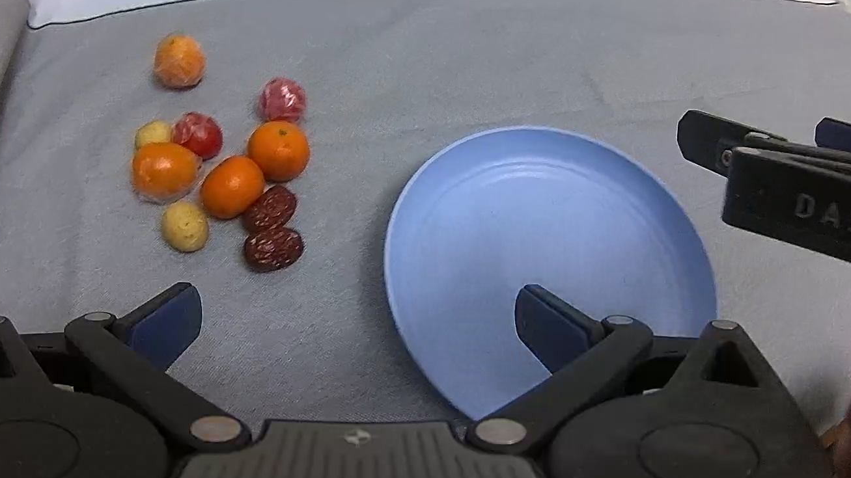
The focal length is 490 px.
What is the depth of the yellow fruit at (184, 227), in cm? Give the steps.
Physical span ≈ 2.8 cm
Edges: (184, 201), (184, 252)
Apparent span = 252 - 201 = 51 px
Depth = focal length * physical span / apparent span = 490 * 2.8 / 51 = 26.9 cm
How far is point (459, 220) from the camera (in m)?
0.27
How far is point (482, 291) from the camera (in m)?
0.25
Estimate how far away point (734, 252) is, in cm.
26.6
